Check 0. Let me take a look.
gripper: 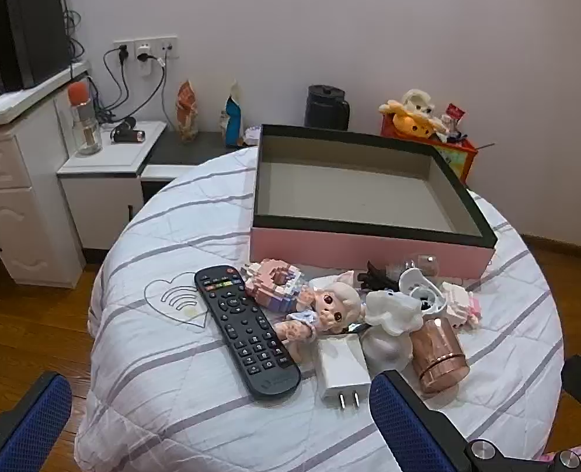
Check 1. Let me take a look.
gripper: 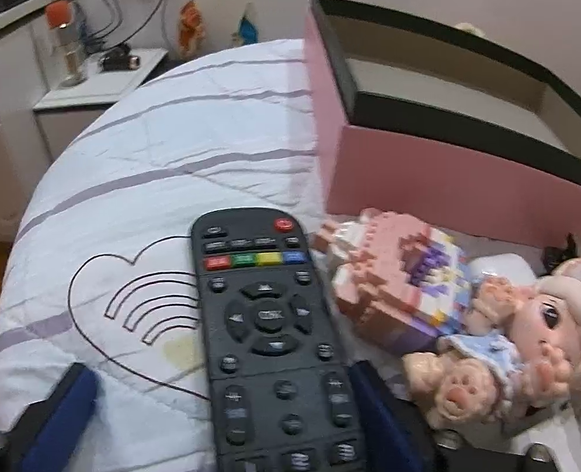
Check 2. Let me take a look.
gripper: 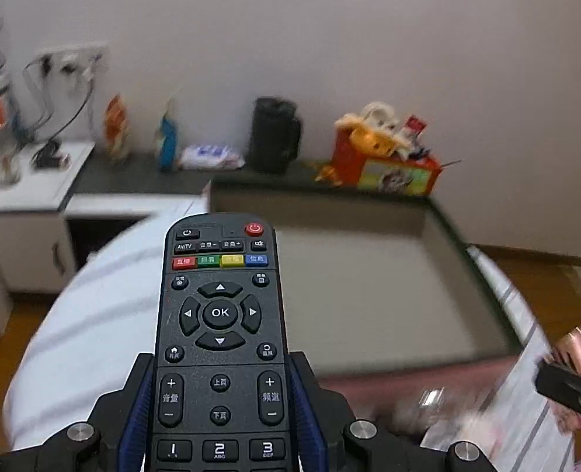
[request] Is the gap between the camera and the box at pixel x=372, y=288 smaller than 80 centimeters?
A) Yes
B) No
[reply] A
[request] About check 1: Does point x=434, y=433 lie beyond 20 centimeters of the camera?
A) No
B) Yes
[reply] A
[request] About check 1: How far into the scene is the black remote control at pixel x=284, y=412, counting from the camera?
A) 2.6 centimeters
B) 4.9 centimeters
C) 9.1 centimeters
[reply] C
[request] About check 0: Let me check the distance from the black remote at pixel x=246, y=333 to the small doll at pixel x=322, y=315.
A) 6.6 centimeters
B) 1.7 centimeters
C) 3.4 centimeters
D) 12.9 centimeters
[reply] A
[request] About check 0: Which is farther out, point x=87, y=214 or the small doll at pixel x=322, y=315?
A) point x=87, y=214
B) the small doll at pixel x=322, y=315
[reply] A
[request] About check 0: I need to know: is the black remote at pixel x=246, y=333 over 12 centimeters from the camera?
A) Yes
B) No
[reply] A
